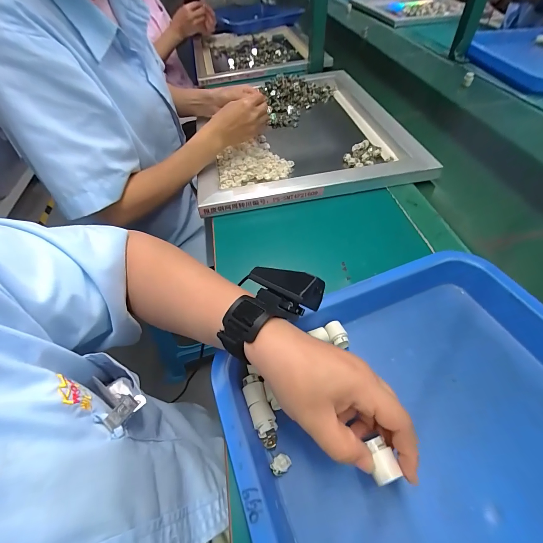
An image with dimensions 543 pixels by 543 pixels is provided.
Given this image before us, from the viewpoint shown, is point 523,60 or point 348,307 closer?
point 348,307

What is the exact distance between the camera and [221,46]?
1.213 metres

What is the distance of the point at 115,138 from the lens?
1.392 feet

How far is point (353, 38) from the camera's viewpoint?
106.0 centimetres

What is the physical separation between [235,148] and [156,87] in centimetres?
17.0

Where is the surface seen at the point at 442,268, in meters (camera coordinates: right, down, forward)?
(0.204, -0.003, 0.349)

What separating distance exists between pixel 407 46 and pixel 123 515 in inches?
55.51

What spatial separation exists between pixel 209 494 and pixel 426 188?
0.559 metres

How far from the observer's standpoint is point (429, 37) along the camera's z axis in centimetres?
114.1

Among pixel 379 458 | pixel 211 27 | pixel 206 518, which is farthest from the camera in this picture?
pixel 211 27

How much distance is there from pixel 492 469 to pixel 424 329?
5.18 inches

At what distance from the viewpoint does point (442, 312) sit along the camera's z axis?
13.02 inches

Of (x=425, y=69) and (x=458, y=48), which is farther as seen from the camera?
(x=425, y=69)

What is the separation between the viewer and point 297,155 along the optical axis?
605 millimetres

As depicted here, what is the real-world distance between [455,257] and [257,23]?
142.9 centimetres

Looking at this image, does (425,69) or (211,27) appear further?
(211,27)

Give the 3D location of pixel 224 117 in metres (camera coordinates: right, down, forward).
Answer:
(-0.082, -0.267, 0.508)

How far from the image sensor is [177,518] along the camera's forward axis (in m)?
0.216

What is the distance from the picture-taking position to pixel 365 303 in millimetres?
340

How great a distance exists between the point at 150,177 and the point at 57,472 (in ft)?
1.328

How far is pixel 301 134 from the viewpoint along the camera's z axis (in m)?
0.664

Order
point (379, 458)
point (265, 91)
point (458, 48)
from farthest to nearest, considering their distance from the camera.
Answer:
point (458, 48) > point (265, 91) > point (379, 458)

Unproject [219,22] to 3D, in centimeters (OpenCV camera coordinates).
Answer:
(-22.8, -109.0, 128.0)
